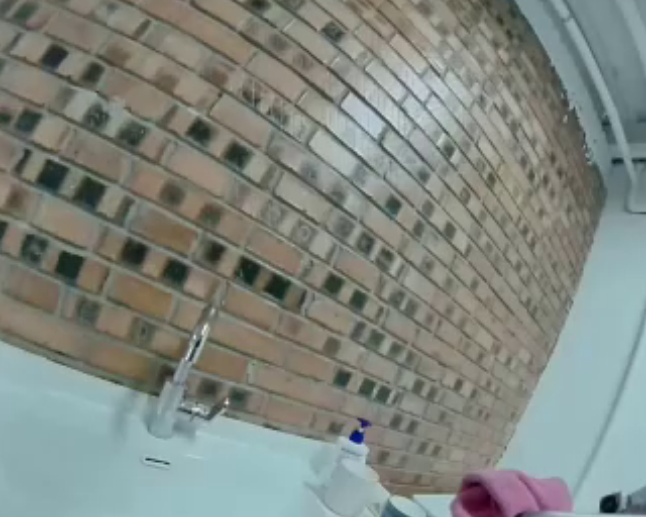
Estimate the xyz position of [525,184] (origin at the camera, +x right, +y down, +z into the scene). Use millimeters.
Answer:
(683, -298, 964)

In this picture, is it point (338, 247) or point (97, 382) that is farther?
point (338, 247)

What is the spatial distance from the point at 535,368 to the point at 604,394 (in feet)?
1.032

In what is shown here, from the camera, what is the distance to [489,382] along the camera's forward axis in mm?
919

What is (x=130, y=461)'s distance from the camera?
0.382 m

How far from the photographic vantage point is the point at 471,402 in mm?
883

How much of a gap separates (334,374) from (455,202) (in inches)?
22.34

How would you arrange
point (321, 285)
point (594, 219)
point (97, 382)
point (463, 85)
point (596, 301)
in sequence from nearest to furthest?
point (97, 382)
point (321, 285)
point (463, 85)
point (596, 301)
point (594, 219)

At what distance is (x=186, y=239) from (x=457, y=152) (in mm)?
709

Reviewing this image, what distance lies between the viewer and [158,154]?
542 millimetres

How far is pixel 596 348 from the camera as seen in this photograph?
0.958 m

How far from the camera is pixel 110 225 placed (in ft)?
1.671

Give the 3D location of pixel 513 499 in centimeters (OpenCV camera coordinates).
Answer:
(10.9, 13.3, 11.6)

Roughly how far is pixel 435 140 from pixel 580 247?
0.999 m

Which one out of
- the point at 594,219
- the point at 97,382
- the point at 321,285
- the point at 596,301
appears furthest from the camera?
the point at 594,219

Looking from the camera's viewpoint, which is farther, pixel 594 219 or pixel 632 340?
pixel 594 219

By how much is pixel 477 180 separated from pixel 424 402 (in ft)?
2.248

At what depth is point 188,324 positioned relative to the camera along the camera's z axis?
557 millimetres

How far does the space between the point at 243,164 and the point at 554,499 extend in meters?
0.654

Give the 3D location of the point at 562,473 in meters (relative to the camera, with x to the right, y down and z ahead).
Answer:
(0.938, 0.781, 0.758)

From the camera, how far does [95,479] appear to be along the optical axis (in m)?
0.324

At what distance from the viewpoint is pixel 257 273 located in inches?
24.11

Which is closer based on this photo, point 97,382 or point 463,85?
point 97,382
